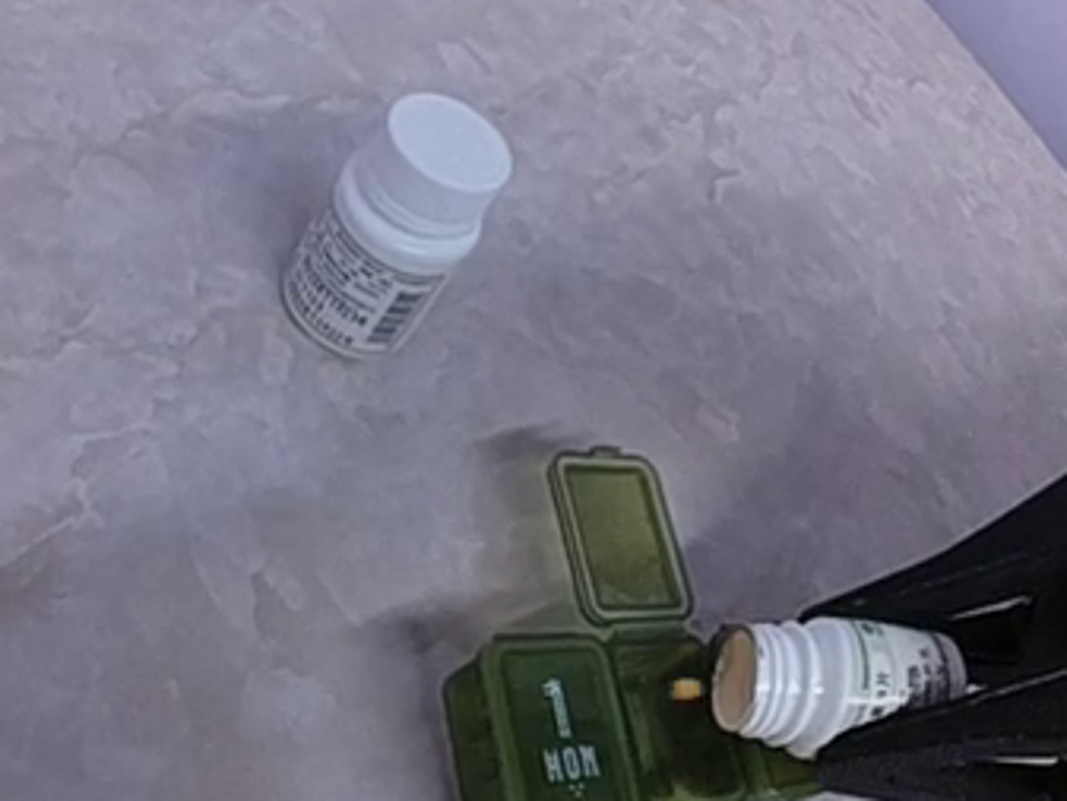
**Relative to the lid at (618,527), is the small white bottle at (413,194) on the left or the right in the image?**
left

**Measured from the small white bottle, is the lid up or down in the camera frame?**
down

**Is the small white bottle narrow enough to go between the gripper's fingers at their full opening of 1.8 cm?**
no

